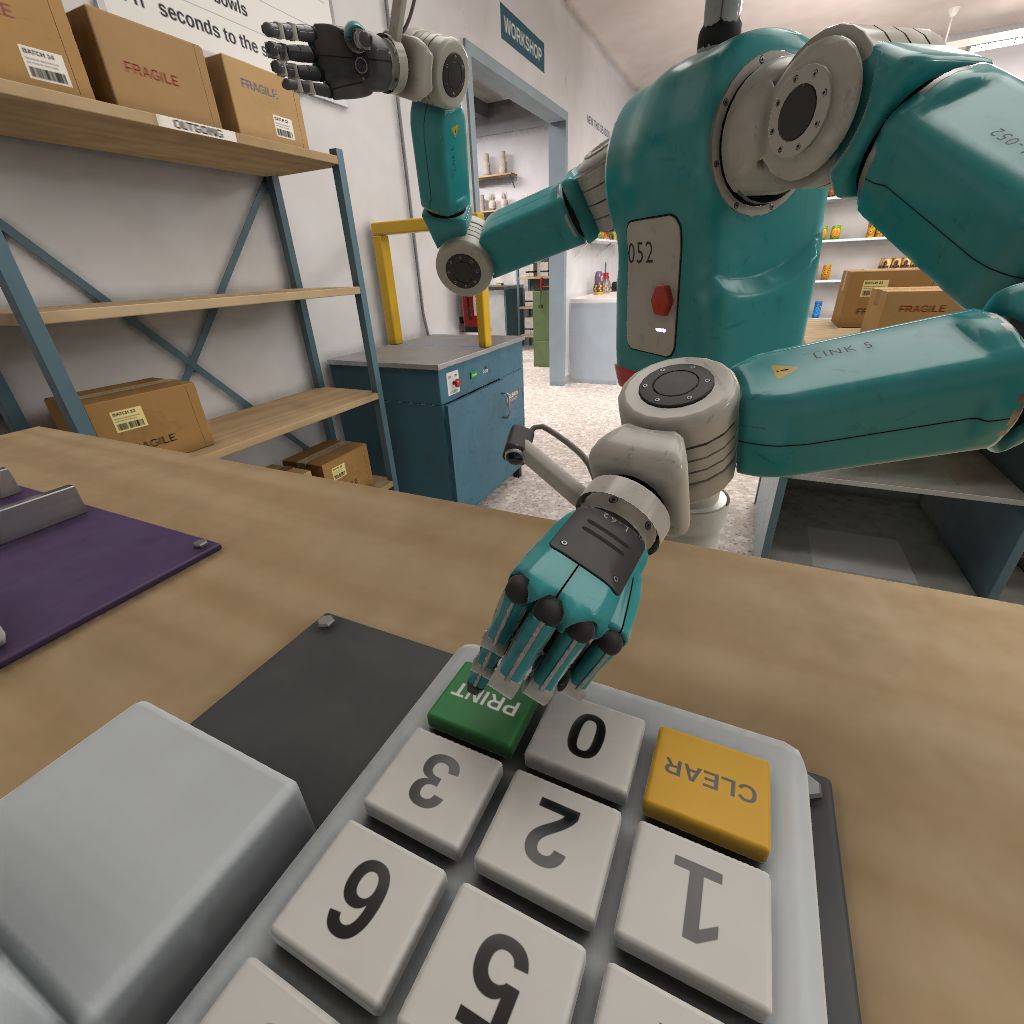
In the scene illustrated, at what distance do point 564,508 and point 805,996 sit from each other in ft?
7.46

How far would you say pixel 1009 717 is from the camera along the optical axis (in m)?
0.27

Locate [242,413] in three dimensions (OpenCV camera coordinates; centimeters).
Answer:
(-95.2, -34.8, 166.7)

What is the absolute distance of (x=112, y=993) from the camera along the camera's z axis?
138 mm

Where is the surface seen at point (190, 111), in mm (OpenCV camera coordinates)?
(-800, -997, 1175)

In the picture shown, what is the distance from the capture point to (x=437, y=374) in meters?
1.83

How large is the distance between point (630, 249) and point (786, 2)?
521.1 cm

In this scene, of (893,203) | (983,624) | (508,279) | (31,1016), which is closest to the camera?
(31,1016)

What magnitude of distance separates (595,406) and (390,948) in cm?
413.4

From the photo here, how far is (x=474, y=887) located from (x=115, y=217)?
6.049 feet

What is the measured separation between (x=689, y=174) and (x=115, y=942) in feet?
1.81

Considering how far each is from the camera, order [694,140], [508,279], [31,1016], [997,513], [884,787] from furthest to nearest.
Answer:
[508,279] > [997,513] > [694,140] > [884,787] > [31,1016]

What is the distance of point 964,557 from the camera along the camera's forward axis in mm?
1604

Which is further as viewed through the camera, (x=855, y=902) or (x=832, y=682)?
(x=832, y=682)

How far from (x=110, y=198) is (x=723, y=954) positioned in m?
1.91

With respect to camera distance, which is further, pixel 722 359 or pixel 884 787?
pixel 722 359

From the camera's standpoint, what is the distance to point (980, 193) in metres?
0.23

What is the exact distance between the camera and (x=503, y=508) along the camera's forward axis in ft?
7.96

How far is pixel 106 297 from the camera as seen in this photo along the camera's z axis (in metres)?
1.31

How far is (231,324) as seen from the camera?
1.65m

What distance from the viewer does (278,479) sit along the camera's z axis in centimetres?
63.7

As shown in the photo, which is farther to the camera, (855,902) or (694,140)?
(694,140)

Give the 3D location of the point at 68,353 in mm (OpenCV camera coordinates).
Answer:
(-1190, -425, 1267)
